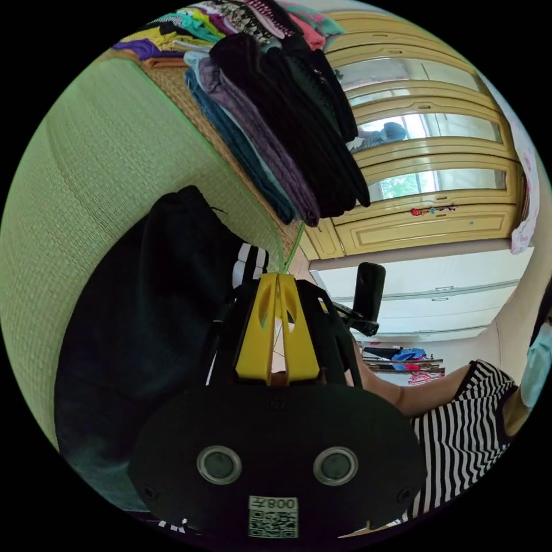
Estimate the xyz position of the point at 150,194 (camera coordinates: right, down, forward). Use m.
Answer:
(-0.176, -0.121, 0.164)

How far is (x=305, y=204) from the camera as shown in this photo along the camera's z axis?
13.83 inches

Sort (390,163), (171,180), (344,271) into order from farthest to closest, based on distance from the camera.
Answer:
(344,271)
(390,163)
(171,180)

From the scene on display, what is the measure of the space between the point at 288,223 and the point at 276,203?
0.06 meters

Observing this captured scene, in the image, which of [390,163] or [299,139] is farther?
[390,163]

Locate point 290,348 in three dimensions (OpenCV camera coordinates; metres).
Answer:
(0.006, 0.032, 0.072)

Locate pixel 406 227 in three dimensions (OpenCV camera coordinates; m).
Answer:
(1.149, -0.479, 1.130)

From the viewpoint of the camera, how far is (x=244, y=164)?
11.78 inches

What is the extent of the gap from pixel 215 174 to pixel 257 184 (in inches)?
4.35

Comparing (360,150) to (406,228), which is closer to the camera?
(360,150)

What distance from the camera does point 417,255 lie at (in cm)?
124.8

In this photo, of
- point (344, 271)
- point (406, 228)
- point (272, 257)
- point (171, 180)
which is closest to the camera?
point (171, 180)

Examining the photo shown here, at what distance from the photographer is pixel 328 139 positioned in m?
0.22

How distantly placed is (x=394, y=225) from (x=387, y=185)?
1.257 ft

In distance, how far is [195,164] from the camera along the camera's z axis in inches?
8.49

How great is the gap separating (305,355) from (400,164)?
4.499 feet

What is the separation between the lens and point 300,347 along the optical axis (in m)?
0.07

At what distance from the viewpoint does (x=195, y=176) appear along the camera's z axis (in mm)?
217

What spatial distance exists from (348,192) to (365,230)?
1274 millimetres

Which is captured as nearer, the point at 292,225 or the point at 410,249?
the point at 292,225

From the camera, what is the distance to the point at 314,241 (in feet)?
5.42

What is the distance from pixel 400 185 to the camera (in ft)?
2.90

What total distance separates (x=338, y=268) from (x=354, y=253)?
0.788 feet
